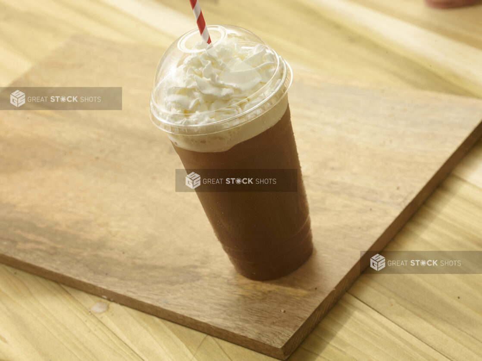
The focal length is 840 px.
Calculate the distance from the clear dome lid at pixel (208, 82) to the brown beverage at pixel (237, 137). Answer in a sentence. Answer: Taking depth into account, the clear dome lid at pixel (208, 82) and the brown beverage at pixel (237, 137) are 4.2 centimetres apart.
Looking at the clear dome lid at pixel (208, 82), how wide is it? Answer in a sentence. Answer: The true width of the clear dome lid at pixel (208, 82) is 9.7 centimetres.
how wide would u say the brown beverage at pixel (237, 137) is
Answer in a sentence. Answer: Measured across, the brown beverage at pixel (237, 137) comes to 8.2 centimetres.
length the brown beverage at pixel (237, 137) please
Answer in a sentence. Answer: Lengthwise, the brown beverage at pixel (237, 137) comes in at around 18.5 centimetres.
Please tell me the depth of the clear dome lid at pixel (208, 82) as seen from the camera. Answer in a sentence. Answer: In this image, the depth of the clear dome lid at pixel (208, 82) is roughly 56.9 centimetres.
